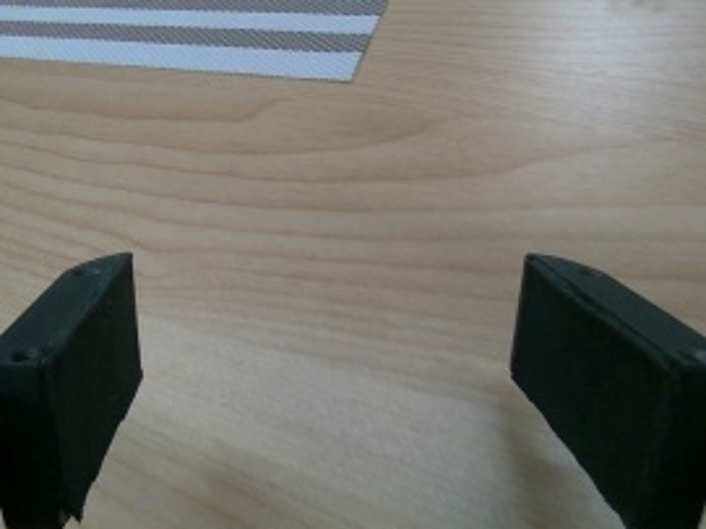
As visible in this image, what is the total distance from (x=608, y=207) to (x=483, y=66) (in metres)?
0.063

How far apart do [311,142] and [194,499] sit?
105mm

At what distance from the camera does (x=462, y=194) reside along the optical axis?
15.4 centimetres

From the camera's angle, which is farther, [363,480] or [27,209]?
[27,209]

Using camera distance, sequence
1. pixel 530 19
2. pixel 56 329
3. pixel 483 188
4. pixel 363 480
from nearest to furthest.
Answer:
1. pixel 56 329
2. pixel 363 480
3. pixel 483 188
4. pixel 530 19

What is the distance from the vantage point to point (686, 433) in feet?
0.230

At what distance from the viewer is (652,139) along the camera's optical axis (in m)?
0.158

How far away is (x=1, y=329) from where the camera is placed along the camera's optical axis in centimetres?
14.1

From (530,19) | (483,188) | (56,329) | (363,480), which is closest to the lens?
(56,329)

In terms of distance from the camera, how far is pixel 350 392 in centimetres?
12.5

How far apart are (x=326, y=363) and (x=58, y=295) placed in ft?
0.218

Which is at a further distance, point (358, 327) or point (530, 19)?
point (530, 19)

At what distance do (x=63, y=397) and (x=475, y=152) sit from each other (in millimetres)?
128

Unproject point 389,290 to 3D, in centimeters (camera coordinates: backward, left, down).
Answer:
(-13.9, -0.8, 0.6)

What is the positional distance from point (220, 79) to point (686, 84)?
14.2cm

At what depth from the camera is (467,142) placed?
0.164 metres

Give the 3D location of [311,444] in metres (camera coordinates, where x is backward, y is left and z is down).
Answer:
(-0.119, 0.009, 0.038)

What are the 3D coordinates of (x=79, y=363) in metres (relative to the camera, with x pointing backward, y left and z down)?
(-0.070, 0.036, 0.013)

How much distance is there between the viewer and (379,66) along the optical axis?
7.42 inches

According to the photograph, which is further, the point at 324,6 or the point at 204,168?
the point at 324,6

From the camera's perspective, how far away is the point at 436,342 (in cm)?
13.0

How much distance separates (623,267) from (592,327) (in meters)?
0.064

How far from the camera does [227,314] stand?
0.139m
